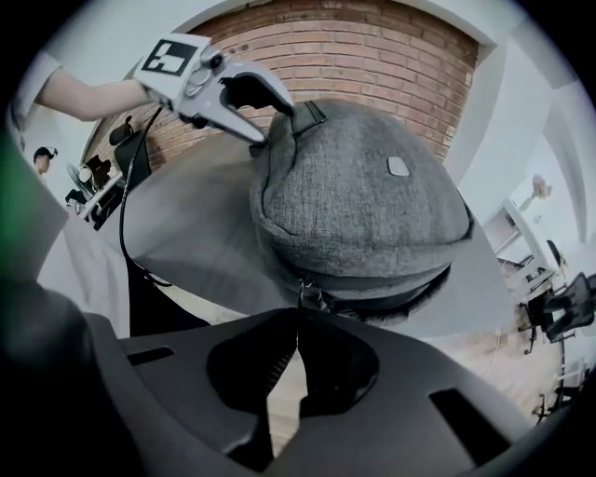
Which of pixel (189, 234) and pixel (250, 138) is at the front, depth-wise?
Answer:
Pixel (250, 138).
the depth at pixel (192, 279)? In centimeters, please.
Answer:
Approx. 15.5 centimeters.
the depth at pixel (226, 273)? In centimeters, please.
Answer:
Approx. 16.0 centimeters.
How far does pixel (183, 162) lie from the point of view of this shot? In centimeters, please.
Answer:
Approx. 43.0 centimeters.
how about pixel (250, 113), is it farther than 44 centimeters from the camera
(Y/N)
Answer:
Y.
